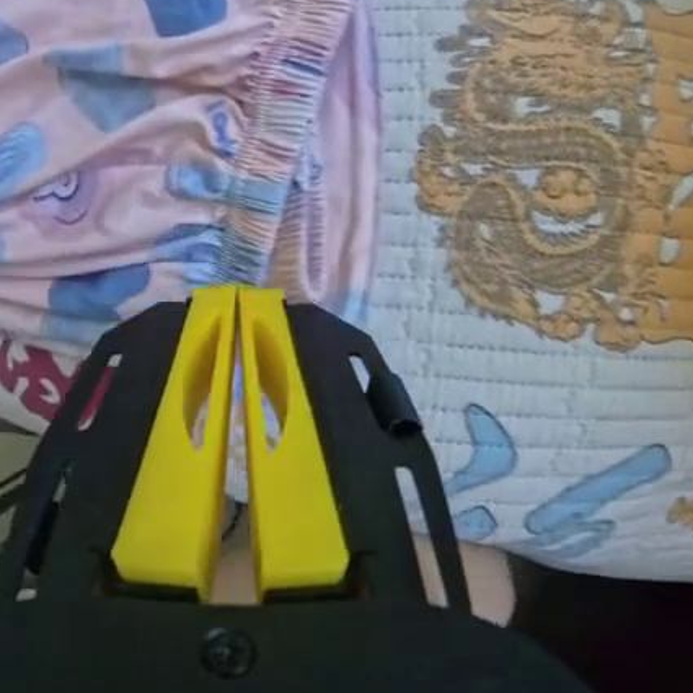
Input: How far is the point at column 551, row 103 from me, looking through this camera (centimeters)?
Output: Roughly 18.8 cm from the viewpoint.
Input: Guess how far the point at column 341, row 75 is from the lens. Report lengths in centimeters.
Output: About 18.7 cm from the camera.
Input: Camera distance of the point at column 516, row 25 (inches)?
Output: 7.2 in or so.
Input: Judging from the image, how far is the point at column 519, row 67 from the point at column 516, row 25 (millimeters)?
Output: It comes to 23 mm.
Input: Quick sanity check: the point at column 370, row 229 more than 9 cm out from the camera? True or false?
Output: true
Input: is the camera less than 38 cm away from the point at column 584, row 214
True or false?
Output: true
